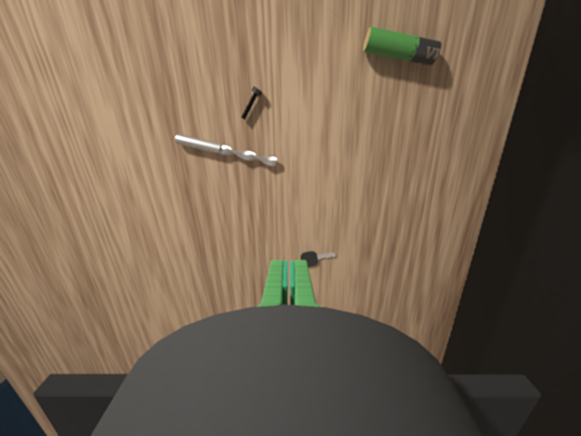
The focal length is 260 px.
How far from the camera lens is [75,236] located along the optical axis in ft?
1.24

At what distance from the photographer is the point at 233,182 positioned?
0.33 meters

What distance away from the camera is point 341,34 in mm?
263

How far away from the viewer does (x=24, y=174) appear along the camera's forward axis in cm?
34.2

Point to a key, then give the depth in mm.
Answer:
(315, 257), 368 mm

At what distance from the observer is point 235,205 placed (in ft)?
1.13

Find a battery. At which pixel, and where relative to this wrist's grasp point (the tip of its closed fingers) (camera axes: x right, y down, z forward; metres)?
[401, 46], offset (0.107, -0.191, 0.122)

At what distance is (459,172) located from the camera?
31.3 centimetres

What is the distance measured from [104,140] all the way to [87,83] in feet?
0.20

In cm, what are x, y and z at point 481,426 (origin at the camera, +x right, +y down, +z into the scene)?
(5.2, 5.6, 7.0)

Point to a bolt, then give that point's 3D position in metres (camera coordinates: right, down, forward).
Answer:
(251, 102), at (-0.043, -0.128, 0.286)

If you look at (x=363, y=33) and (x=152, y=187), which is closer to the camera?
(x=363, y=33)

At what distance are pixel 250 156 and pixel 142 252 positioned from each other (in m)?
0.22

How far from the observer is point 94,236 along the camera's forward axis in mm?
376

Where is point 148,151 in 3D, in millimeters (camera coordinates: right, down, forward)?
(-176, -83, 322)

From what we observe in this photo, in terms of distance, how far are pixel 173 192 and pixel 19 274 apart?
31.1cm

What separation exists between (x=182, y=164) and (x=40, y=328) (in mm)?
424

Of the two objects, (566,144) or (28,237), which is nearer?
(28,237)

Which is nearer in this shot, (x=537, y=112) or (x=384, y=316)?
(x=384, y=316)

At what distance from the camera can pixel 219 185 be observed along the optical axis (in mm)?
335
